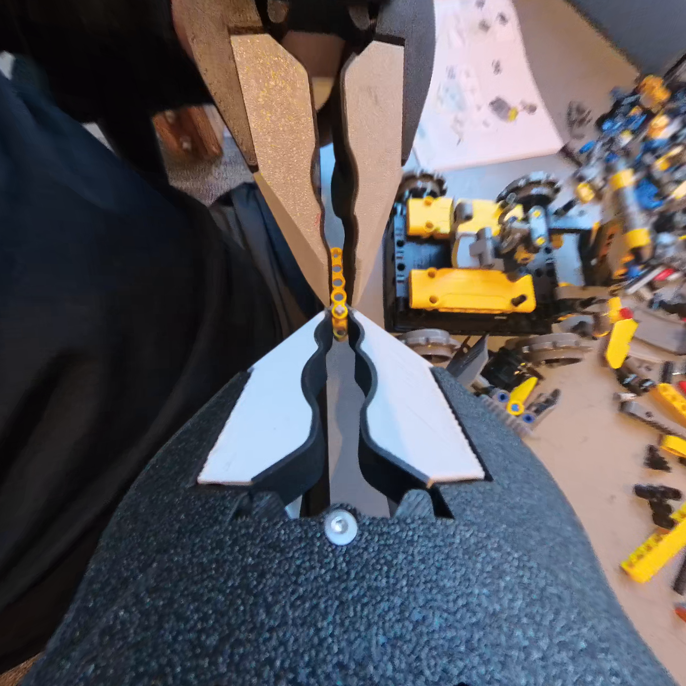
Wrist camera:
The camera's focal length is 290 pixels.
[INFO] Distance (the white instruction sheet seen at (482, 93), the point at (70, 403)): 14.4 inches.
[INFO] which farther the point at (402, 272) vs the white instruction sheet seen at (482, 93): The white instruction sheet seen at (482, 93).
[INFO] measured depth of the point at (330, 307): 5.4 inches.
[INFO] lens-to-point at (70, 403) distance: 4.8 inches.
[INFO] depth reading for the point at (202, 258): 7.7 inches.
